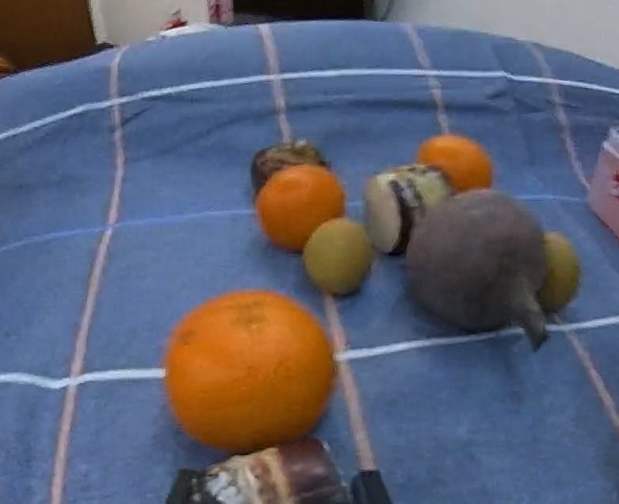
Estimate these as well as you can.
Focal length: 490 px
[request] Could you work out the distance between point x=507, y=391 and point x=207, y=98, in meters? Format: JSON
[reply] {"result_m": 0.211}
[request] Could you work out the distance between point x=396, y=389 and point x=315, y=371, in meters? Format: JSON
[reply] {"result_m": 0.037}
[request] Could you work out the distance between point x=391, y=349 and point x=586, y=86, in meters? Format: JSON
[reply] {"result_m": 0.259}
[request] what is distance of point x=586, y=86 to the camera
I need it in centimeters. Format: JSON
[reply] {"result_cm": 28.6}
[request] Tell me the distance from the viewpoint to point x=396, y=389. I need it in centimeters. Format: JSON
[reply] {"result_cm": 14.5}
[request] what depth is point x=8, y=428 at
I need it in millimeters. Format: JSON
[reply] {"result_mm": 127}
